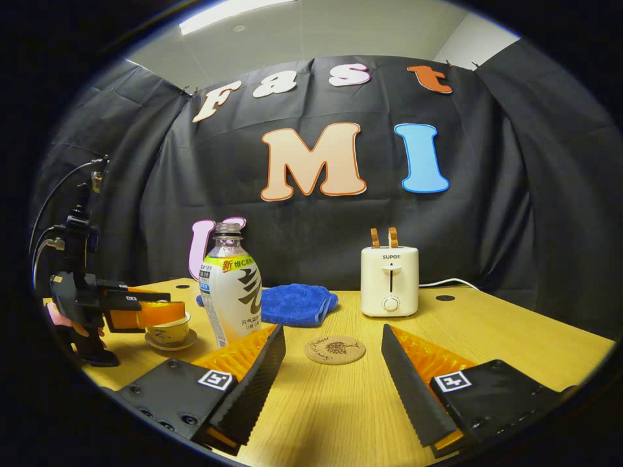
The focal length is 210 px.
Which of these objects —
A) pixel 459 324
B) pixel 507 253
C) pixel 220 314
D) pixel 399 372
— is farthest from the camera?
pixel 507 253

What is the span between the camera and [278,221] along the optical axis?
0.819 meters

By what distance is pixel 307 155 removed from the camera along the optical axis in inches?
31.09

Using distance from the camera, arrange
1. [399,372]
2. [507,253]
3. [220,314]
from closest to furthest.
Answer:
[399,372] → [220,314] → [507,253]

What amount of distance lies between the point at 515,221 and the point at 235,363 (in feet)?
3.095

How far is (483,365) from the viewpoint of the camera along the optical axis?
0.050 metres

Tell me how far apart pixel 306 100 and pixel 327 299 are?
3.158ft

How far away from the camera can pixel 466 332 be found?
286 millimetres

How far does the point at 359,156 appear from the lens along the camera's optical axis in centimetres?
73.8

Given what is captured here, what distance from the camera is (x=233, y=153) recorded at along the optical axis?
0.881 m

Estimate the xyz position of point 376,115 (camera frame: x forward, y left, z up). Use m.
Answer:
(0.718, -0.253, 0.570)

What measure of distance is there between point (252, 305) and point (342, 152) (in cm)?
72.8

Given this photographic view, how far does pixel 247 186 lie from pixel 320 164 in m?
0.329

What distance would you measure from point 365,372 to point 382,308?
23.2 cm

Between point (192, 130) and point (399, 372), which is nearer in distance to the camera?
point (399, 372)

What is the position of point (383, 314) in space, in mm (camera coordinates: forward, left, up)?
(444, -167, -222)

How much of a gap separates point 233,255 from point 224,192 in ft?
2.575

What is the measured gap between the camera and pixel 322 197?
77.9 centimetres

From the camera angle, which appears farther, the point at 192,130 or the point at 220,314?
the point at 192,130

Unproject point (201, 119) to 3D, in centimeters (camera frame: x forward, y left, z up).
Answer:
(94.0, 68.1, 75.7)

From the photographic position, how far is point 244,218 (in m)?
0.855

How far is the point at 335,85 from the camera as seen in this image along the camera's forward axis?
2.546 feet
